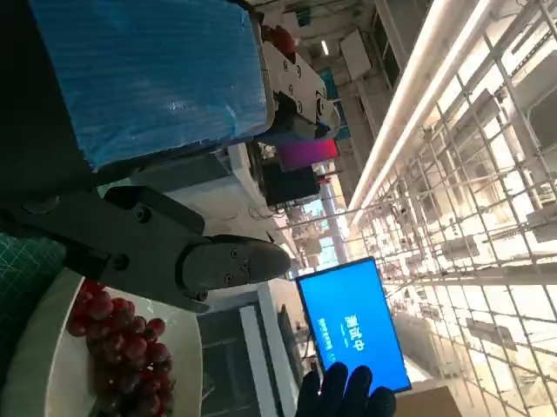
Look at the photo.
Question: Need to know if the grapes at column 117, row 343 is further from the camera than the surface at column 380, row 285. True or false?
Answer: False.

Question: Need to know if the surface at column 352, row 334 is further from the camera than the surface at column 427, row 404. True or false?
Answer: False.

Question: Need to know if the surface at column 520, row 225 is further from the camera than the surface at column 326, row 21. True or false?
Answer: False.

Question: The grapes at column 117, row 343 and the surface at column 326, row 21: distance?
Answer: Approx. 5.49 m.

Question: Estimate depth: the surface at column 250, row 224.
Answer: Approx. 2.67 m.

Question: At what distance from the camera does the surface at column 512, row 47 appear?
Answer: Approx. 2.88 m.

